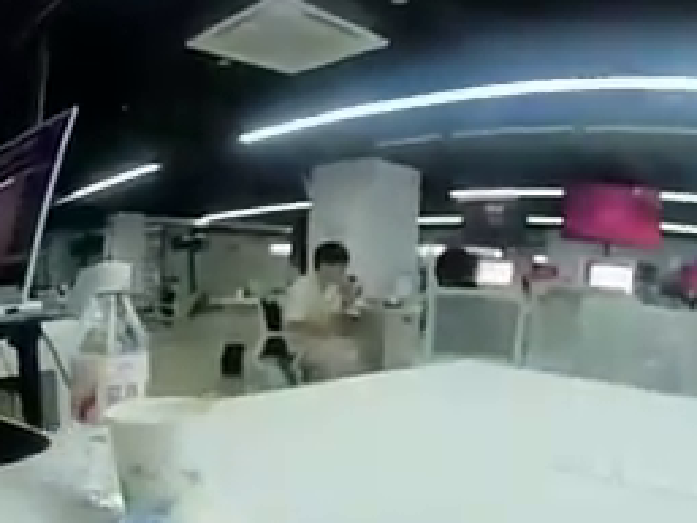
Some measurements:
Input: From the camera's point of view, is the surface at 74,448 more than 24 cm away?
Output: yes
